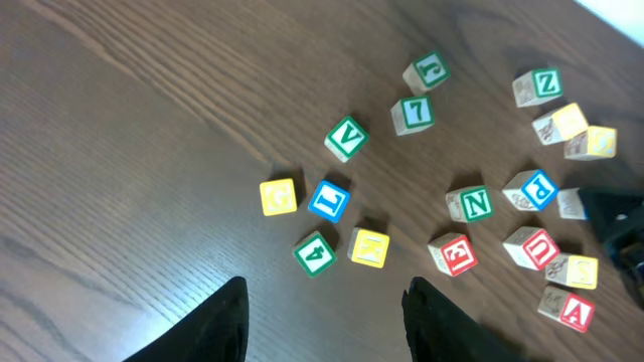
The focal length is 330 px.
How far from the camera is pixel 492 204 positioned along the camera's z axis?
34.4cm

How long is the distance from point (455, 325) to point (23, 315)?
398 mm

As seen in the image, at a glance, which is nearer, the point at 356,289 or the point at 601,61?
the point at 356,289

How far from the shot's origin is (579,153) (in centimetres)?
33.5

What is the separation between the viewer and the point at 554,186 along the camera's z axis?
319 millimetres

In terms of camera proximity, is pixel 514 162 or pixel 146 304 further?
pixel 514 162

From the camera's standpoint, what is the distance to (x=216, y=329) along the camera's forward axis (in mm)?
69

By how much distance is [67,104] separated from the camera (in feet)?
1.038

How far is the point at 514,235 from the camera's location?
335 millimetres

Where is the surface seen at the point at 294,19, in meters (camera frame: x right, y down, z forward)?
(-0.032, -0.169, 0.341)

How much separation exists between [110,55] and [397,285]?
369 millimetres

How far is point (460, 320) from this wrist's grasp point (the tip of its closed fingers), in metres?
0.040

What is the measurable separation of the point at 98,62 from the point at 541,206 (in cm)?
45.9

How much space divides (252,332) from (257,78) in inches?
9.91

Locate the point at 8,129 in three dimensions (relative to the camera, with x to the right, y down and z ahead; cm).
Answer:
(-30.3, -5.0, 31.1)

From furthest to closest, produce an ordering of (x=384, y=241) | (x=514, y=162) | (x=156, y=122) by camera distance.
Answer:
(x=514, y=162) > (x=156, y=122) > (x=384, y=241)

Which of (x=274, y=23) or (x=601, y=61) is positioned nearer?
(x=274, y=23)

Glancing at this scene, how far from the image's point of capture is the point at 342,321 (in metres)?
0.323

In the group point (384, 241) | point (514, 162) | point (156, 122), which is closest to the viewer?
point (384, 241)

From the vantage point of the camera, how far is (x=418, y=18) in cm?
35.2

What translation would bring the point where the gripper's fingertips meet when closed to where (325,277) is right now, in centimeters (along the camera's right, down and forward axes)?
(0.2, 6.1, 22.9)

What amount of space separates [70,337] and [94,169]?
0.159m

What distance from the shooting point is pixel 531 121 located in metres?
0.354

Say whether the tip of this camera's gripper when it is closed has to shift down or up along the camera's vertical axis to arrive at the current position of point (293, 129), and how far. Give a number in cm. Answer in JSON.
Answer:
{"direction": "up", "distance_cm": 8.7}

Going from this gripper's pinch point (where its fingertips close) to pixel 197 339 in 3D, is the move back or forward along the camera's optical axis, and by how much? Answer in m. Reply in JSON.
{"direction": "back", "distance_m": 0.035}

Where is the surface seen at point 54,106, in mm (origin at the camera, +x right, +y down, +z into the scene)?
(-263, -73, 315)

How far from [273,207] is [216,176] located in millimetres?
72
